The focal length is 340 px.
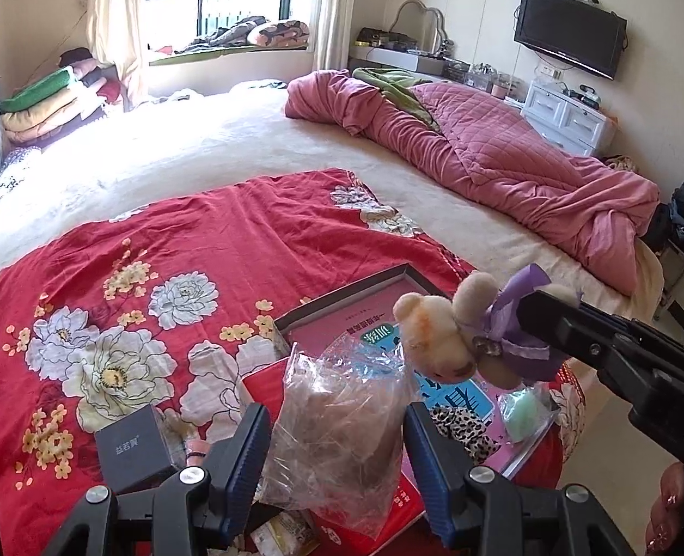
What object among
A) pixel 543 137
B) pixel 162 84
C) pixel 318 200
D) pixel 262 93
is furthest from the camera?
pixel 162 84

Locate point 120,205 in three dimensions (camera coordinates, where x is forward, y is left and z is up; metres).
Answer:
(0.628, 0.496, 0.182)

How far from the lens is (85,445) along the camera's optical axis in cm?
25.9

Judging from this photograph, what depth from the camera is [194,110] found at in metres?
1.245

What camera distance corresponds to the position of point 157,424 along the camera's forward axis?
246mm

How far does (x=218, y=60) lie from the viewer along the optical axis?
7.445 ft

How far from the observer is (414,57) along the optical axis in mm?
2241

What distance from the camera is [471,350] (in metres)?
0.146

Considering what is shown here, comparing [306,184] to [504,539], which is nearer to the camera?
[504,539]

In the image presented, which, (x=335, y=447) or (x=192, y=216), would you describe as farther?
(x=192, y=216)

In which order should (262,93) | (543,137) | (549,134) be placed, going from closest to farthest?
(543,137), (262,93), (549,134)

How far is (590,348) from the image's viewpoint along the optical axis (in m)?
0.098

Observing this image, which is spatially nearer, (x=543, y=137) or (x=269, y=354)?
(x=269, y=354)

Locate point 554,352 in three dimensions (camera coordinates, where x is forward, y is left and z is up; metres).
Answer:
(0.123, -0.093, -0.029)

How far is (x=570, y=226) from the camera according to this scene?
64.8cm

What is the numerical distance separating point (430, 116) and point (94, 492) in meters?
1.175

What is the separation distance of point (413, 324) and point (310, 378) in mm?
65

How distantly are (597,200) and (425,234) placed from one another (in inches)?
20.18

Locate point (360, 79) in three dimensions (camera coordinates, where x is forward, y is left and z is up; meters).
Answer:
(1.059, -0.068, 0.723)

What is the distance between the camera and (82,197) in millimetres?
657

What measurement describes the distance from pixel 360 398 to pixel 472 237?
1.991 ft

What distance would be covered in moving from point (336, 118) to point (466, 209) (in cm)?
56.4

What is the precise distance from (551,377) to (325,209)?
538 millimetres
